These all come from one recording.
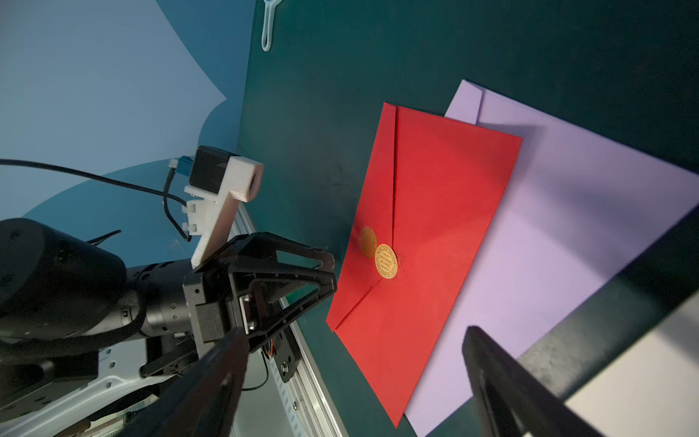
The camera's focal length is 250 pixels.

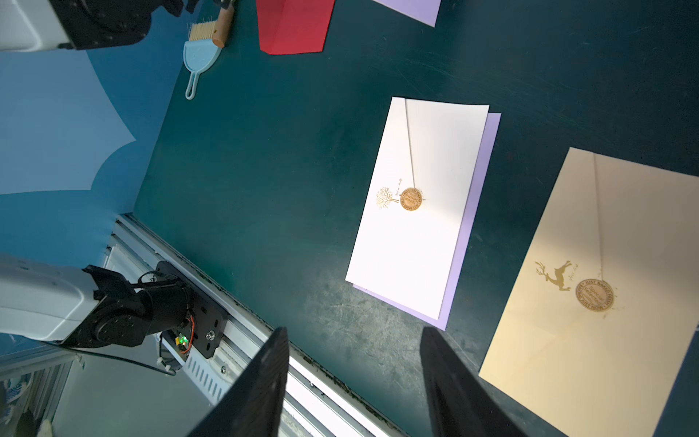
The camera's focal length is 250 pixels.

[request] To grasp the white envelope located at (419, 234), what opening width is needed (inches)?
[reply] I'd estimate 4.4 in.
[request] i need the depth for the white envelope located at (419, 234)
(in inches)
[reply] 11.0 in or so.
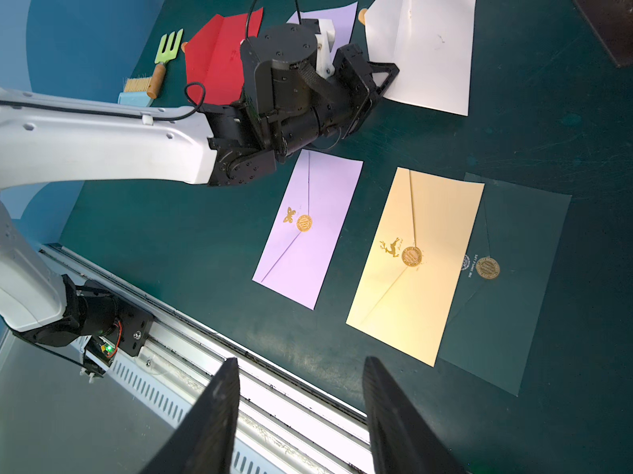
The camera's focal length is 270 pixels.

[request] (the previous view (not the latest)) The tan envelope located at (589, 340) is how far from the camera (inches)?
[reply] Estimated at 8.3 in.
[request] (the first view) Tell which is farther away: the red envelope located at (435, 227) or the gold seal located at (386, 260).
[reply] The gold seal, it's more distant.
